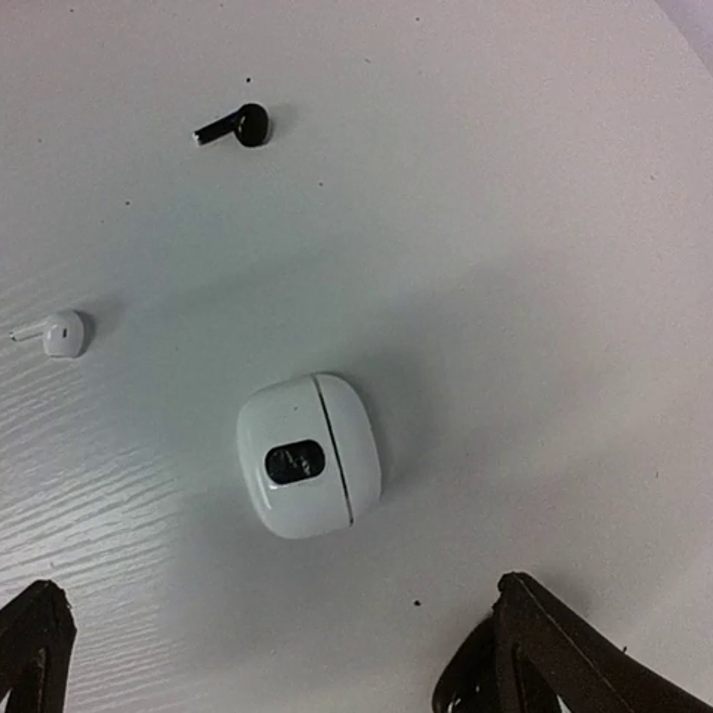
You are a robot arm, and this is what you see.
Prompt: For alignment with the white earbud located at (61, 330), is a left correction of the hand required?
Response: Yes

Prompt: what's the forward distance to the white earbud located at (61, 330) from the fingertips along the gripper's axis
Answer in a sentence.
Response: Counting only the direction the gripper points, the white earbud located at (61, 330) is ahead of the jaw tips by 4.1 inches.

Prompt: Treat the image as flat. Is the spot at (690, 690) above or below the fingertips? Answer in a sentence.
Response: In the image, the spot at (690, 690) is below the fingertips.

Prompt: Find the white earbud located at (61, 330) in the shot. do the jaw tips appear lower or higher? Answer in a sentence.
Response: The jaw tips are lower in the shot.

